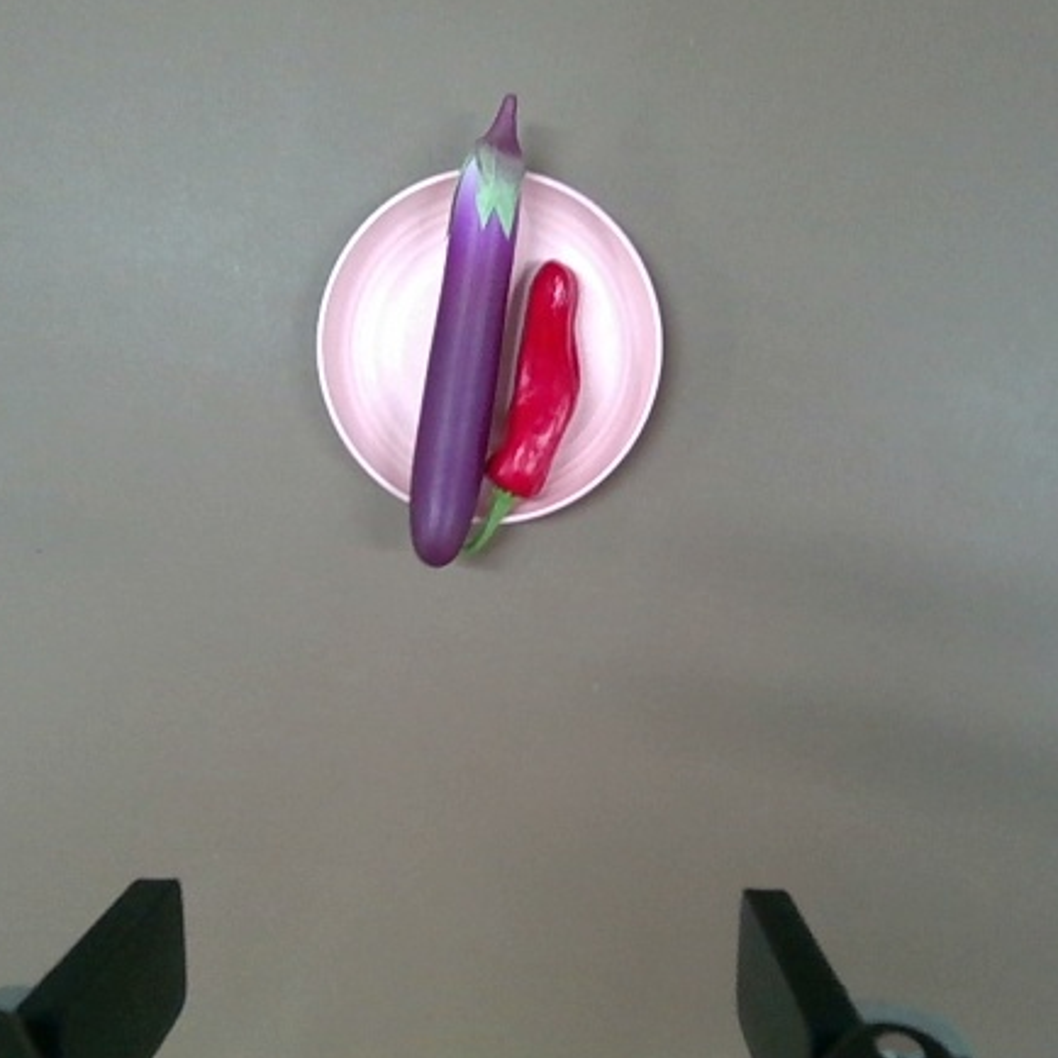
- Estimate depth: the purple eggplant at (x=483, y=210).
- Around 0.492 m.
- Would you mind estimating how wide the purple eggplant at (x=483, y=210) is?
- Around 0.037 m.
- Please tell me how long the purple eggplant at (x=483, y=210) is.
- Around 0.249 m.
- What is the distance between the camera and the red chili pepper at (x=544, y=398)?
- Around 0.527 m.
